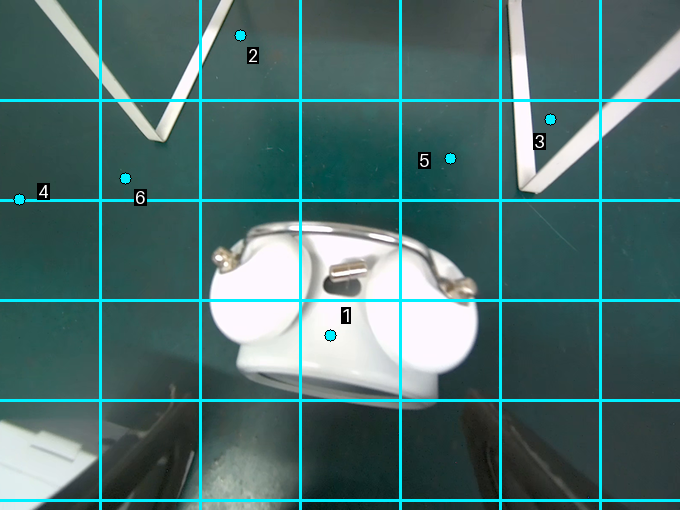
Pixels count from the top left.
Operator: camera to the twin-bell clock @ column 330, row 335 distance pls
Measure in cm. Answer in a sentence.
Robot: The distance from the camera to the twin-bell clock @ column 330, row 335 is 9.2 centimeters.
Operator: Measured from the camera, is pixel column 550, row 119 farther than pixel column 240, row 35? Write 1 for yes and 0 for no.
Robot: 0
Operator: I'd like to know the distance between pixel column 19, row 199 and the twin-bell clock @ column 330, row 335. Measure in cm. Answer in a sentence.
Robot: The distance of pixel column 19, row 199 from the twin-bell clock @ column 330, row 335 is about 28.3 centimeters.
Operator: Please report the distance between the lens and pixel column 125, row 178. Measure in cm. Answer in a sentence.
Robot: Relative to the camera, pixel column 125, row 178 sits at a depth of 21.6 centimeters.
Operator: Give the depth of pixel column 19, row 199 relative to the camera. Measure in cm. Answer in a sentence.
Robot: Pixel column 19, row 199 sits 20.8 centimeters from the camera.
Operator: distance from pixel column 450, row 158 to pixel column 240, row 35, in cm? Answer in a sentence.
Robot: Between pixel column 450, row 158 and pixel column 240, row 35, the distance is 23.4 centimeters.
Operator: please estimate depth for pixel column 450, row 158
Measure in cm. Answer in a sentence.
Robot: Relative to the camera, pixel column 450, row 158 sits at a depth of 22.3 centimeters.
